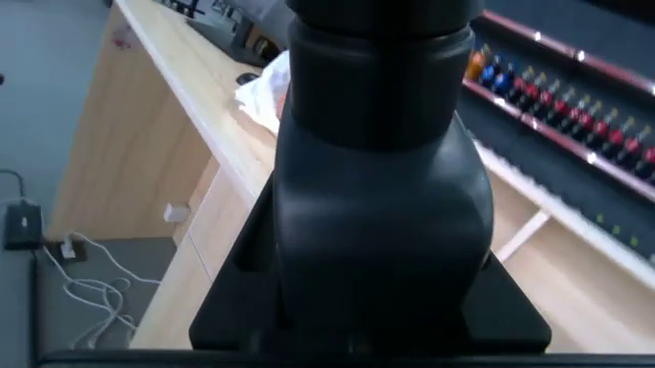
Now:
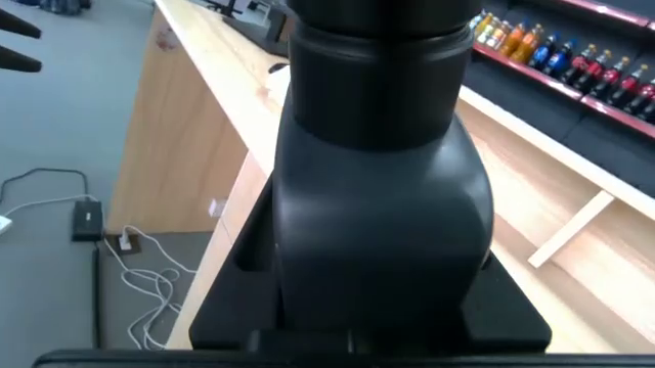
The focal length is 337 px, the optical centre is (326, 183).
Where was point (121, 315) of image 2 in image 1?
[63, 330]
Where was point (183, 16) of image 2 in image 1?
[143, 14]
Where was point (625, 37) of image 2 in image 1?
[557, 63]
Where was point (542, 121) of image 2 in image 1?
[488, 134]
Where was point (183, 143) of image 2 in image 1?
[138, 146]
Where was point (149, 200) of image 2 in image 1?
[98, 205]
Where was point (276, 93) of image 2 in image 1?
[246, 107]
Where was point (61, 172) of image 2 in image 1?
out of view
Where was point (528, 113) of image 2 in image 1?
[476, 127]
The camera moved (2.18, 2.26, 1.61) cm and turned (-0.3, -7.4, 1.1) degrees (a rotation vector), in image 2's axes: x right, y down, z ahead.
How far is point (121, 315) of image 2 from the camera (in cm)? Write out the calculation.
In image 1: (63, 330)
Lens distortion: small
Corrected for the turn = (63, 330) rotated by (0.3, 7.4, -1.1) degrees = (130, 320)
Parallax in x = 130 - 121 = 9 px, too small to triangulate
Depth by eye: about 119.6 cm
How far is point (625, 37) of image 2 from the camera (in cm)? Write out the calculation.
In image 1: (557, 63)
Lens distortion: small
Corrected for the turn = (557, 63) rotated by (0.3, 7.4, -1.1) degrees = (625, 43)
Parallax in y = 43 - 37 = 6 px, too small to triangulate
Depth by eye: about 176.2 cm
